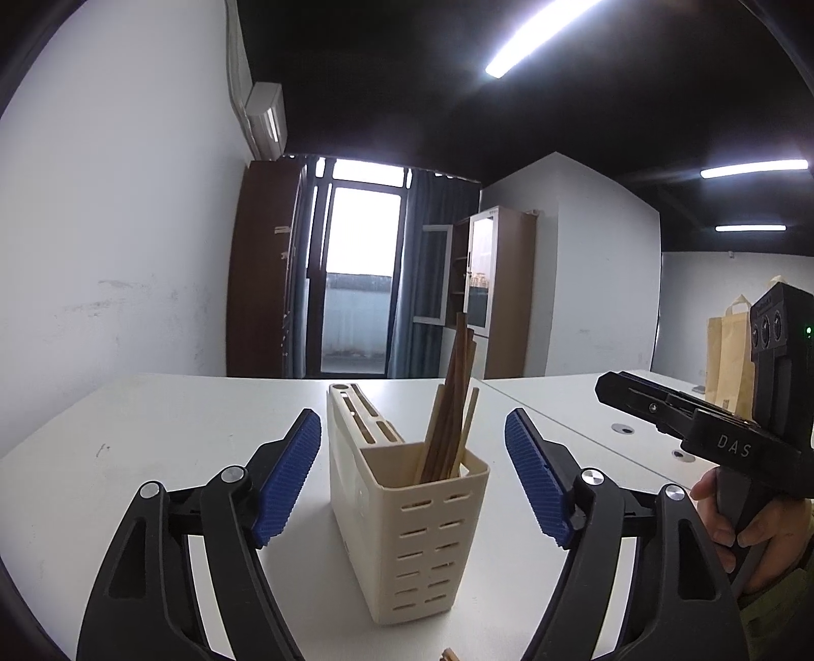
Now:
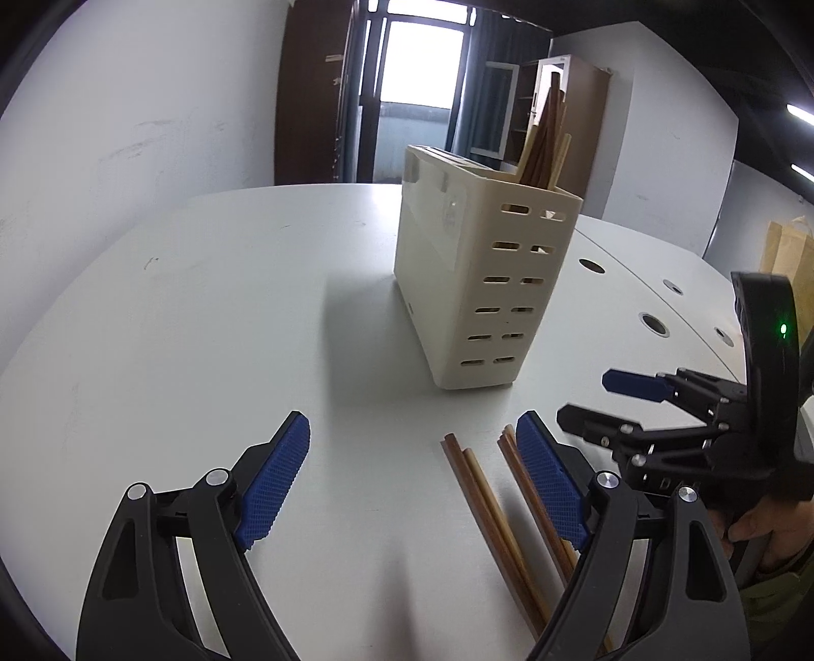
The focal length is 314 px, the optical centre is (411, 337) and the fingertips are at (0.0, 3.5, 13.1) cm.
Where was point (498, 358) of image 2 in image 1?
[428, 599]
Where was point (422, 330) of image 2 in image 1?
[357, 573]
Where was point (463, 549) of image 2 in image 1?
out of view
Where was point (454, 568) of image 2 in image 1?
out of view
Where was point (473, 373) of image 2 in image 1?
[407, 614]
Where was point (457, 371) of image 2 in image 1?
[391, 614]
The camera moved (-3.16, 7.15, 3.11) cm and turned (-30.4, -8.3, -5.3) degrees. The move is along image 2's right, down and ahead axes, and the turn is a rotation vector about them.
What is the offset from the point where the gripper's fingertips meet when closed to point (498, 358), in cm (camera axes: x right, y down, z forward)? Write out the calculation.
In image 1: (428, 599)
Lens distortion: too large to triangulate
Depth by eye: about 22.1 cm
Right of the camera: about 6.3 cm
Down from the camera: about 1.5 cm
Offset = (right, down, depth) - fingertips = (6.3, 1.5, 22.1) - (0.0, 3.5, 13.1) = (6.3, -2.0, 9.0) cm
Would the fingertips close on that exact spot? no
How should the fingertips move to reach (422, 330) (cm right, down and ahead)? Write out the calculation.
In image 1: (357, 573)
Lens distortion: too large to triangulate
Depth by eye: about 26.6 cm
Right of the camera = (x - centre x) * depth / focal length = (422 - 411) * 26.6 / 314 = 0.9 cm
Down from the camera = (y - centre y) * depth / focal length = (330 - 337) * 26.6 / 314 = -0.6 cm
Offset = (right, down, depth) - fingertips = (0.9, -0.6, 26.6) - (0.0, 3.5, 13.1) = (0.9, -4.1, 13.5) cm
Would the fingertips close on that exact spot? no
